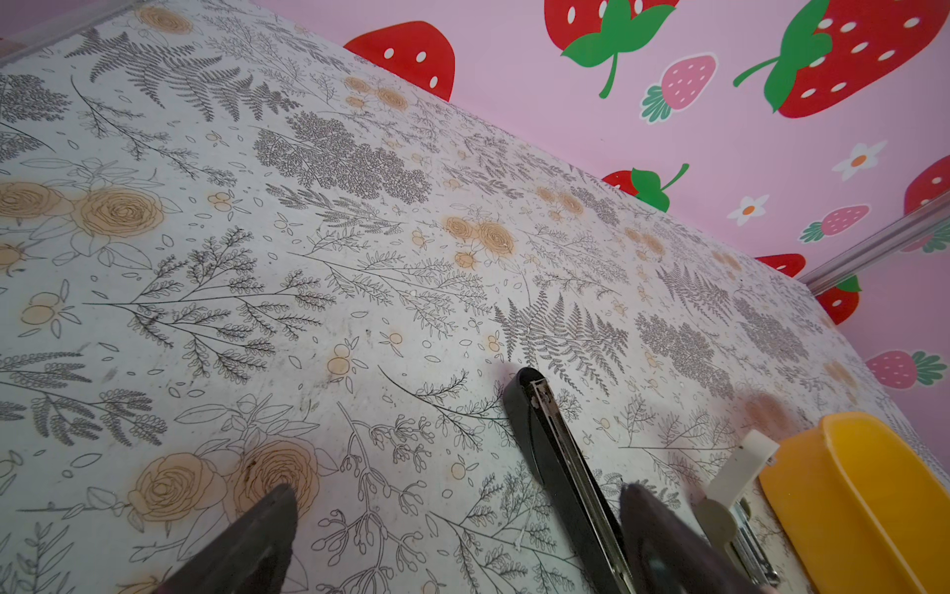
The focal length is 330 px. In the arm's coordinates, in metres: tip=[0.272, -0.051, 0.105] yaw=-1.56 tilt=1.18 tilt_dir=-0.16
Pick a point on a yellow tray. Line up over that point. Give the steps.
Yellow tray: at (826, 491)
Spot straight below the gripper: (382, 545)
Offset right in the image ≈ 0.327 m
Offset up in the image ≈ 0.037 m
Image right, in the arm's axes = (cos(yaw), sin(yaw)) = (cos(-1.56), sin(-1.56)) = (0.011, -1.000)
Image up, in the arm's axes = (-sin(yaw), cos(yaw)) = (1.000, 0.011)
Move = offset right · image right + offset up · image up = 0.327 · (0.011, -1.000) + 0.037 · (1.000, 0.011) = (0.041, -0.327) m
New position = tip + move = (0.272, -0.051) + (0.041, -0.327) = (0.313, -0.378) m
Distance to move = √(0.041² + (-0.327)²) = 0.330 m
Lined up to begin with (within 0.02 m)? 0.330 ≥ 0.02, so no
